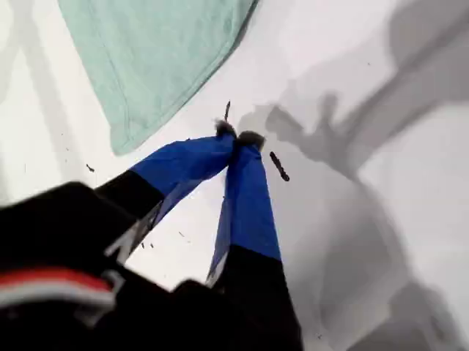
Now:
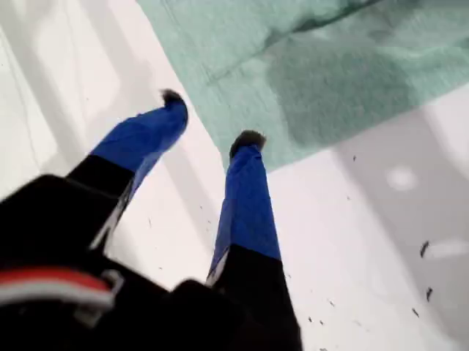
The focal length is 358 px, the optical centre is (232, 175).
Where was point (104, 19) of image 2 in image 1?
out of view
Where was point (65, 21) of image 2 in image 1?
out of view
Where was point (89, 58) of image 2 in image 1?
out of view
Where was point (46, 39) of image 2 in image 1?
out of view
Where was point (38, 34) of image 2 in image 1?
out of view
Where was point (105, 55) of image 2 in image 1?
out of view
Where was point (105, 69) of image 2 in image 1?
out of view
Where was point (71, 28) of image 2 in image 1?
out of view
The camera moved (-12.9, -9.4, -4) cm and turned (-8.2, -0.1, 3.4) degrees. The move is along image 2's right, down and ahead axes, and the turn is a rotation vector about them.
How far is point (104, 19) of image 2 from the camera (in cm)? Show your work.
Same point in image 1: out of view, so can't triangulate
Depth by eye ≈ 30.2 cm
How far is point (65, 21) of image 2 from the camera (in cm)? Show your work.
Same point in image 1: out of view, so can't triangulate
Depth by eye ≈ 33.0 cm
